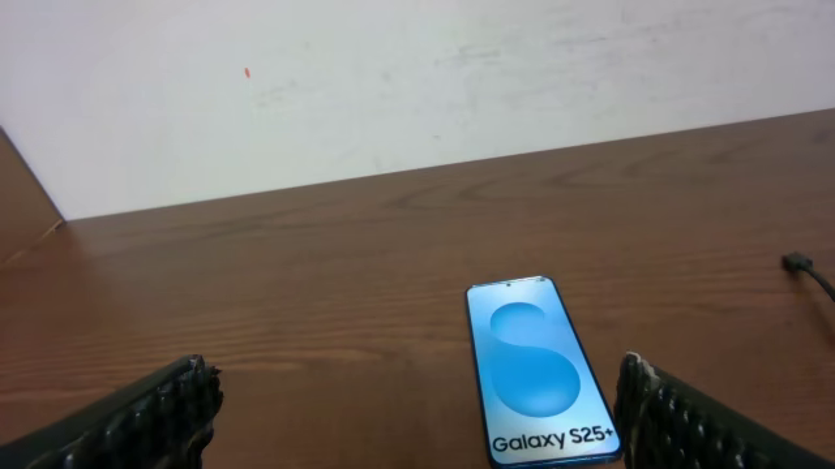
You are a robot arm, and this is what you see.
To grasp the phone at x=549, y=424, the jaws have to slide right.
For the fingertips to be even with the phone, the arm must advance 10.2 centimetres.
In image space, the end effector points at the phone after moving down.
